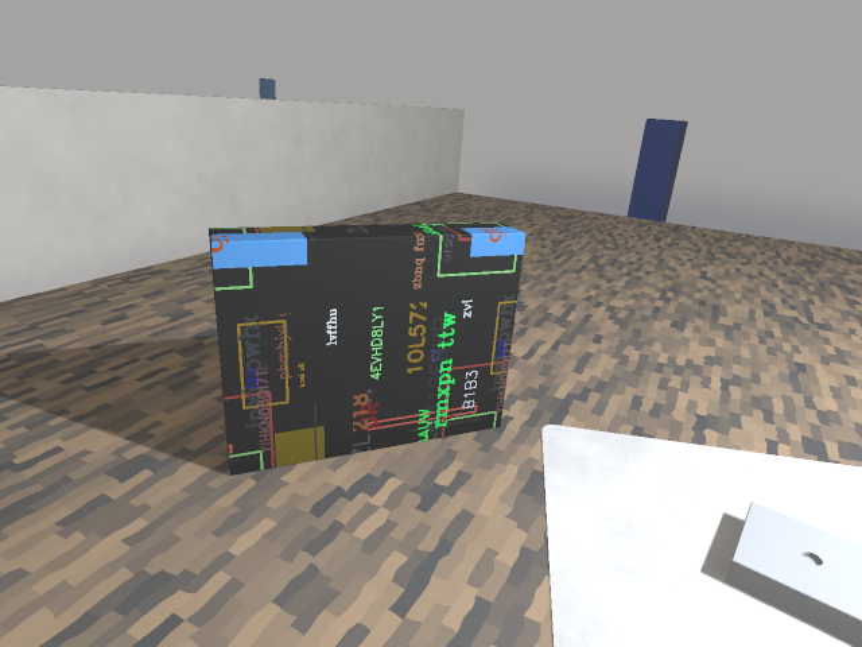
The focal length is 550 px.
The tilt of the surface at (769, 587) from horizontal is 89 degrees.
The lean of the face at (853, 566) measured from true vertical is 90 degrees.
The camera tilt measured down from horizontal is 22 degrees.
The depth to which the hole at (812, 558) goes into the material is 3 mm.
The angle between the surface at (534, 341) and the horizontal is 0 degrees.
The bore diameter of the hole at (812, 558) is 10 mm.
